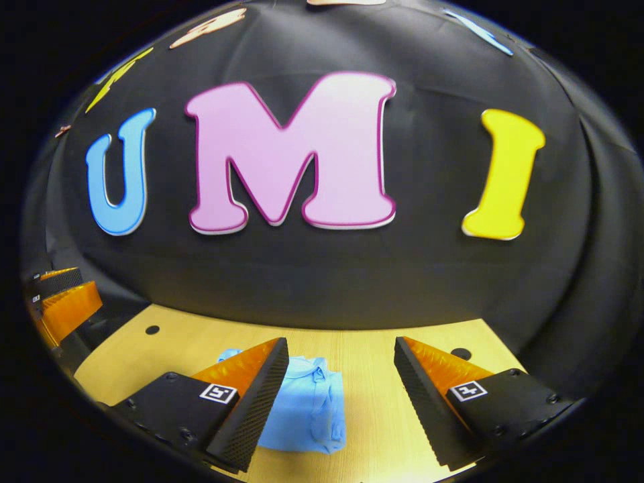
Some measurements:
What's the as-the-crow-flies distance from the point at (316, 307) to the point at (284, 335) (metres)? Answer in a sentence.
In the real scene, the point at (316, 307) and the point at (284, 335) are separated by 0.135 m, point to point.
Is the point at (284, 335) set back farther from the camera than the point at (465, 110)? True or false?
true
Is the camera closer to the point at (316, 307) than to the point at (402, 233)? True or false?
false
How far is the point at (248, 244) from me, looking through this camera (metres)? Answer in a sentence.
The point at (248, 244) is at a depth of 0.379 m.
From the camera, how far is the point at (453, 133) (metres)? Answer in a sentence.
The point at (453, 133) lies at roughly 0.272 m from the camera.
